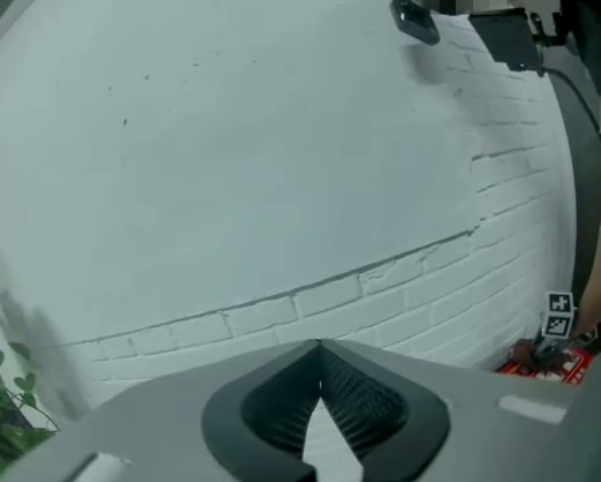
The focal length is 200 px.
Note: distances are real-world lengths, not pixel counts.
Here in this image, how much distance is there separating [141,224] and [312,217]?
0.300m

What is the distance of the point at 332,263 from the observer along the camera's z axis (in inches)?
13.05

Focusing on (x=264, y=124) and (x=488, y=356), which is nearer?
(x=264, y=124)

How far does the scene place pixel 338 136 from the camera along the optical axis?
29.8cm

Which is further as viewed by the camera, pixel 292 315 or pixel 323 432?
pixel 323 432

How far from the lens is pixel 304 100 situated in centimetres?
28.9

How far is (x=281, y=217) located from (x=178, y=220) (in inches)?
6.85

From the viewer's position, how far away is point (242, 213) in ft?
1.042

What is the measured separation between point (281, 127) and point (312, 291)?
0.272m

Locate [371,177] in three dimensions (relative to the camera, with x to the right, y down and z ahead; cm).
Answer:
(11.4, -10.5, 30.8)

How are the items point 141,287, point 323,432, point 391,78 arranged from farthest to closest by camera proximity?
point 323,432 → point 141,287 → point 391,78

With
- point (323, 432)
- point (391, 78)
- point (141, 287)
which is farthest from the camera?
point (323, 432)

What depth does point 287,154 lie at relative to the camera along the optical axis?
0.303m

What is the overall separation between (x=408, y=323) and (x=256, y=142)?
0.433m

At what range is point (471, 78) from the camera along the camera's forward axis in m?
0.270

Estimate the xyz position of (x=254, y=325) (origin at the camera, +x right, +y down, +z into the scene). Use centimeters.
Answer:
(-8.5, 15.1, 35.1)

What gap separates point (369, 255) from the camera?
0.330 metres

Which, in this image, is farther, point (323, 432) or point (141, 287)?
point (323, 432)

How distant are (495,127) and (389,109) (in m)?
0.267

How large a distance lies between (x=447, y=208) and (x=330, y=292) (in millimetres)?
269

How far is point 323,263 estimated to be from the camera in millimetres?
331

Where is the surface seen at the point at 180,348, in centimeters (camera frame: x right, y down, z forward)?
(-24.8, 21.2, 36.0)

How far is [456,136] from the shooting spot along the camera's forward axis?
293mm
